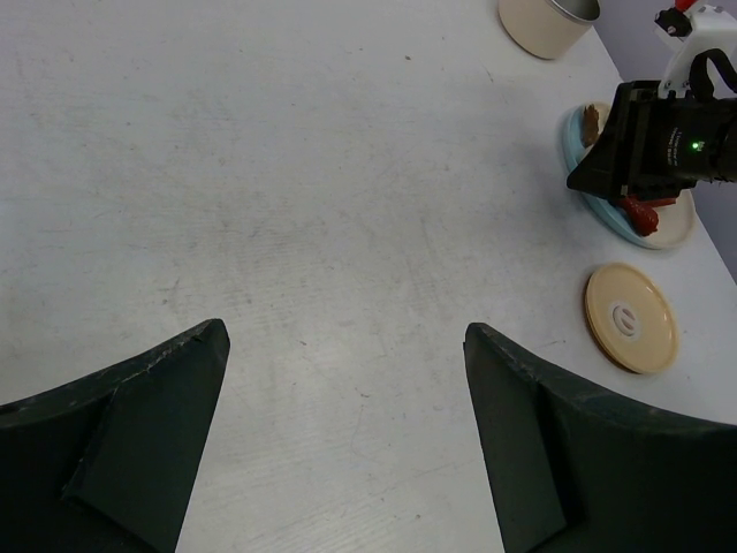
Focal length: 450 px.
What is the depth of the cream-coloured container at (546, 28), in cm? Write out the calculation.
Real size: about 9.5 cm
Edges: (507, 29), (587, 29)
Size in the image = 587 - 507 = 80 px
Depth = focal length * real size / size in the image = 450 * 9.5 / 80 = 53.4 cm
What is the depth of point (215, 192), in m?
0.333
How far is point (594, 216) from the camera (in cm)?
50.5
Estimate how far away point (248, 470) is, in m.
0.273
